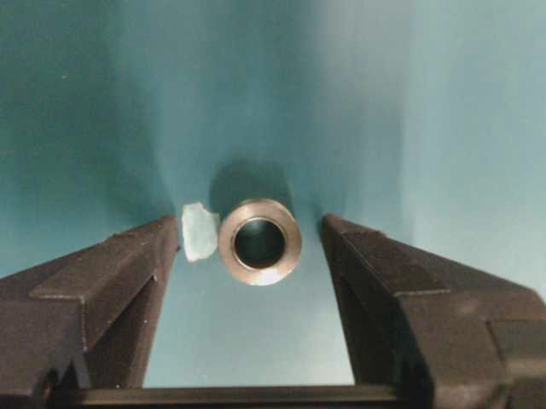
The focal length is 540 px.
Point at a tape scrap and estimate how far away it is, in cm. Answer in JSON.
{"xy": [198, 231], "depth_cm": 16.9}
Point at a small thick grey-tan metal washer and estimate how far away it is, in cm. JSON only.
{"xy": [260, 243], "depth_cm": 17.1}
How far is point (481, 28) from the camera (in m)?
0.160
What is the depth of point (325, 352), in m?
0.177
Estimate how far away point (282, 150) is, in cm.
16.5
